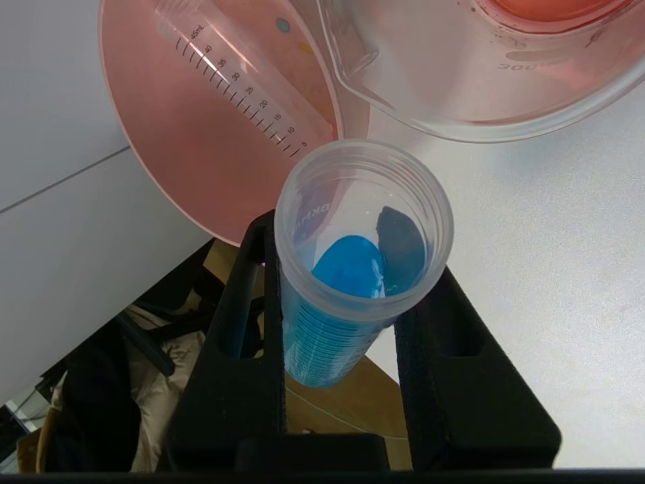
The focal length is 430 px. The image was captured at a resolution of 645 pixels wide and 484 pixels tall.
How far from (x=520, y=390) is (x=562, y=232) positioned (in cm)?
18.0

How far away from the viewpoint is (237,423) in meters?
0.068

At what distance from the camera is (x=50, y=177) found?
0.347 meters

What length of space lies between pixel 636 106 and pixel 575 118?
0.114m

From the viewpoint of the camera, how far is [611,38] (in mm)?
172

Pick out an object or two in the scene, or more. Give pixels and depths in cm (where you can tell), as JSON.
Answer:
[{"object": "container", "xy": [477, 88]}, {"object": "pink bowl", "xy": [188, 154], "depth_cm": 26.5}, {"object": "empty clear graduated tube", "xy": [242, 77]}]

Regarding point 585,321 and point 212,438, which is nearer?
point 212,438

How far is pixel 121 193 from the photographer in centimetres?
45.9

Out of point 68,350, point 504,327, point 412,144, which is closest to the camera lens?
point 412,144

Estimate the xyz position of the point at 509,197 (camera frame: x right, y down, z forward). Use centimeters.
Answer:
(9.7, -2.3, 23.1)

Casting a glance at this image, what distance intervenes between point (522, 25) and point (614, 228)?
105 mm

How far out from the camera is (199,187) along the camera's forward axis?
0.264 meters

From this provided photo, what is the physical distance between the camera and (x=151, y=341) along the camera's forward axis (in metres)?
0.892

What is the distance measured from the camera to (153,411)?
877 millimetres

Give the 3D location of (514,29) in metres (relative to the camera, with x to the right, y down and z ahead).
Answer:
(0.080, -0.088, 0.183)

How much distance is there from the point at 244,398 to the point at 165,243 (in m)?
0.642

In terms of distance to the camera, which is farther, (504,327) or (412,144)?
(504,327)

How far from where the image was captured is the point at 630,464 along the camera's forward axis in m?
0.286
